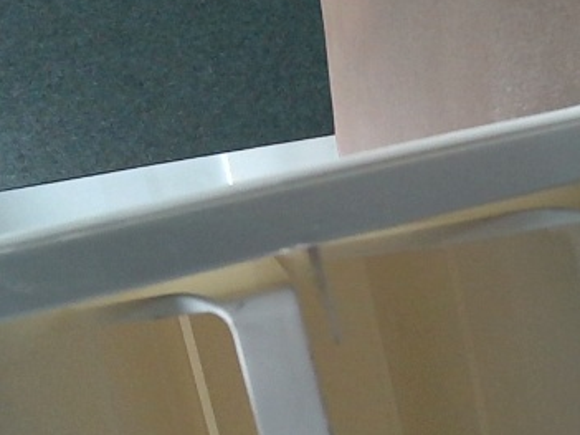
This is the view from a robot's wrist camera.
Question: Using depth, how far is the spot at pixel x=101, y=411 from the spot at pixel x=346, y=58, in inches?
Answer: 14.6 inches

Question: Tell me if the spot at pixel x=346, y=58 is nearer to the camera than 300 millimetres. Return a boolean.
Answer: false

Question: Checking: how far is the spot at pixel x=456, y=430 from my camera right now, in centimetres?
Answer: 23.2 centimetres

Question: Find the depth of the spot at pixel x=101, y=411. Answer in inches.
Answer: 5.9 inches

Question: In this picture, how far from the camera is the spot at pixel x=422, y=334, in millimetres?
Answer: 226 millimetres

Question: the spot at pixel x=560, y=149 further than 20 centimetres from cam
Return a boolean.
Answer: false

